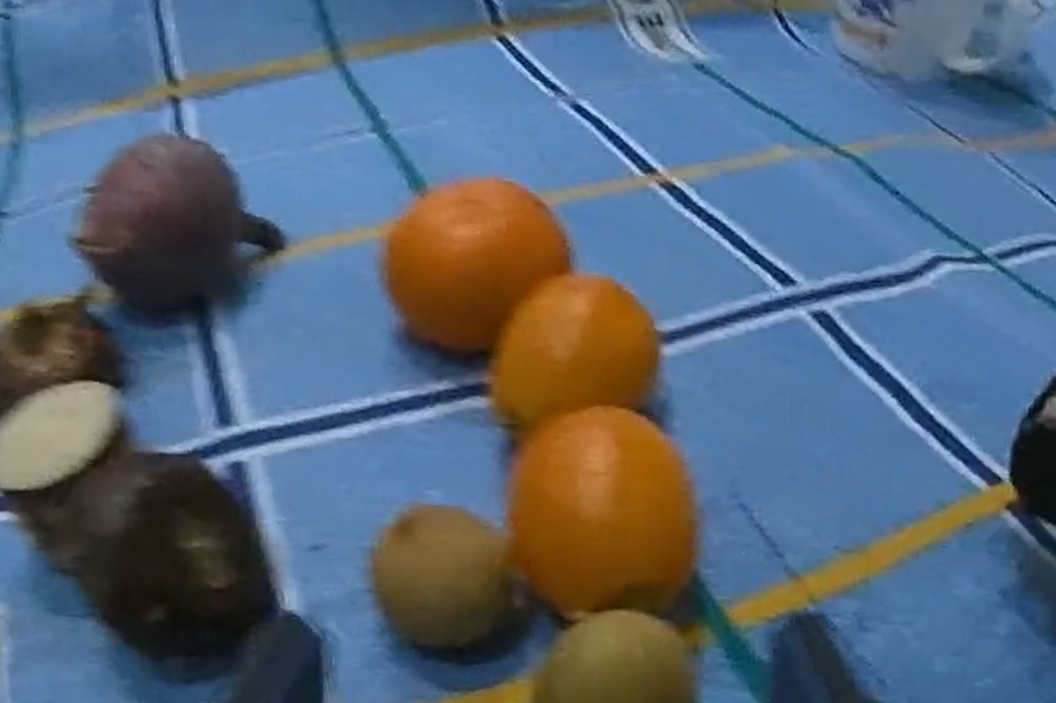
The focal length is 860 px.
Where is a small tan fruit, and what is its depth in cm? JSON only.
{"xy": [611, 702], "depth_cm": 12.0}
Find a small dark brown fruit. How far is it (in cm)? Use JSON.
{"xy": [168, 228], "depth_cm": 20.5}
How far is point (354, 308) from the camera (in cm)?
22.7
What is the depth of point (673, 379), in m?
0.205
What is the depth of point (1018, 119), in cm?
34.7
